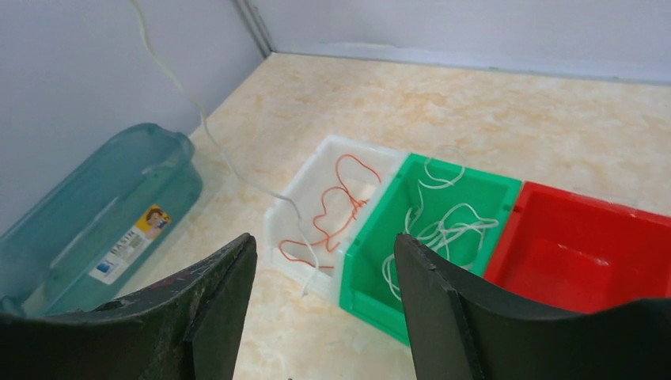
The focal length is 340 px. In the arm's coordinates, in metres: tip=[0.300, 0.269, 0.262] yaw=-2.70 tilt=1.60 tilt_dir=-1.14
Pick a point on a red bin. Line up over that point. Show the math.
Red bin: at (538, 237)
Spot straight below the gripper: (410, 379)
Offset right in the picture ≈ 0.156 m
Offset up in the picture ≈ 0.119 m
Picture right, in the arm's axes = (cos(yaw), sin(yaw)) = (cos(-2.70), sin(-2.70)) = (-0.904, -0.427)
Picture up, in the arm's axes = (-sin(yaw), cos(yaw)) = (0.427, -0.904)
Move = offset right × picture right + offset up × picture up = 0.156 × (-0.904, -0.427) + 0.119 × (0.427, -0.904) = (-0.090, -0.174) m
Target = tip + move = (0.300, 0.269) + (-0.090, -0.174) = (0.210, 0.095) m
Length of the move = √((-0.090)² + (-0.174)²) = 0.196 m
Lined up to begin with (within 0.02 m)? 0.196 ≥ 0.02, so no
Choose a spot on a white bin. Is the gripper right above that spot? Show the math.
White bin: at (278, 222)
Spot straight below the gripper: (410, 379)
Offset right in the picture ≈ -0.124 m
Offset up in the picture ≈ 0.167 m
Picture right, in the arm's axes = (cos(yaw), sin(yaw)) = (cos(-2.70), sin(-2.70)) = (-0.904, -0.427)
Picture up, in the arm's axes = (-sin(yaw), cos(yaw)) = (0.427, -0.904)
Move = offset right × picture right + offset up × picture up = -0.124 × (-0.904, -0.427) + 0.167 × (0.427, -0.904) = (0.183, -0.098) m
Target = tip + move = (0.300, 0.269) + (0.183, -0.098) = (0.483, 0.171) m
Length of the move = √(0.183² + (-0.098)²) = 0.208 m
Lined up (within 0.02 m)? 0.208 ≥ 0.02, so no
